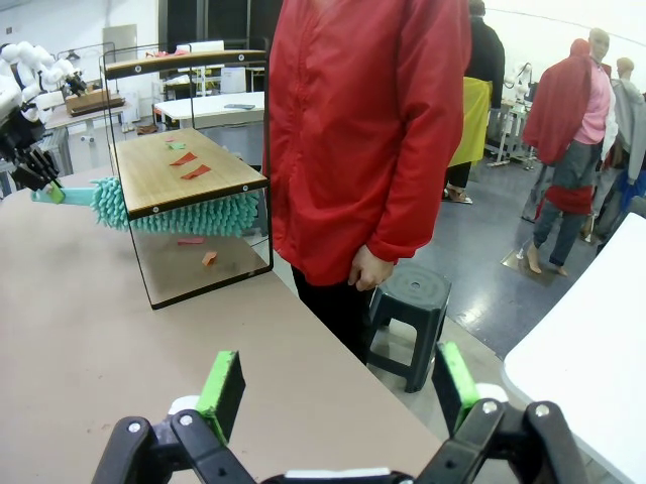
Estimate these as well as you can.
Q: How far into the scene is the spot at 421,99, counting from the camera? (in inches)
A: 20.0 in.
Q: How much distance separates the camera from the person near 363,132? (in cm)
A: Approximately 57.3 cm.
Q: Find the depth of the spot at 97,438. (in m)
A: The spot at 97,438 sits about 0.310 m away.
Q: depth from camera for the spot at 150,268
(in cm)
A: Close to 58.6 cm.
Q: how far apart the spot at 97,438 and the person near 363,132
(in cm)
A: Just about 57.6 cm.
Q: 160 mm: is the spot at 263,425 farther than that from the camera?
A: Yep
